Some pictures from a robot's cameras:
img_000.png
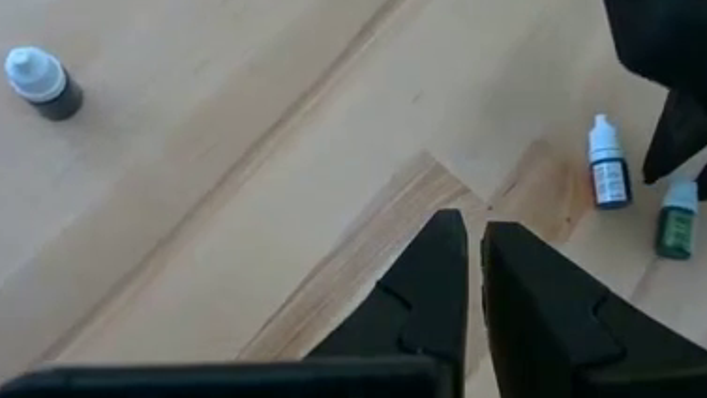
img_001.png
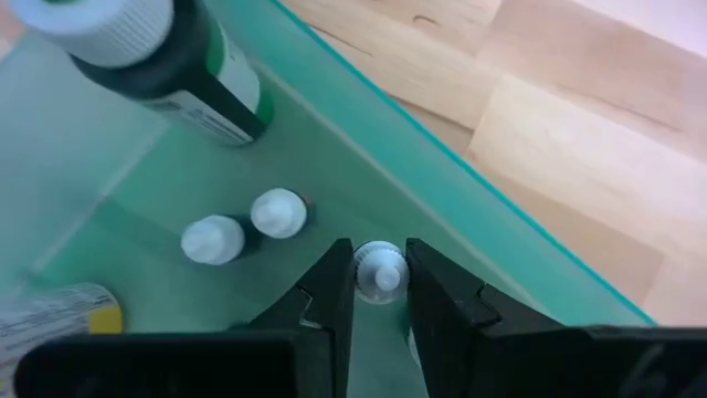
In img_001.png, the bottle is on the left.
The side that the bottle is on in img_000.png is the left.
